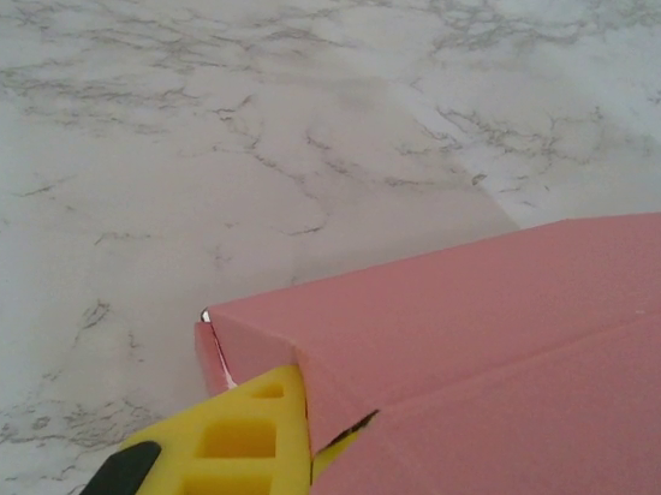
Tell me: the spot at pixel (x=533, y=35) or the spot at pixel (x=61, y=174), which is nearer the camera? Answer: The spot at pixel (x=61, y=174).
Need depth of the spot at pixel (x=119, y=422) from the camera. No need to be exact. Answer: 17 centimetres.
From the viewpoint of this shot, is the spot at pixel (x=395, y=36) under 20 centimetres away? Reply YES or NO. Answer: NO.
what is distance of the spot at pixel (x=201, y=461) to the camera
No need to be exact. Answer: 6 centimetres.
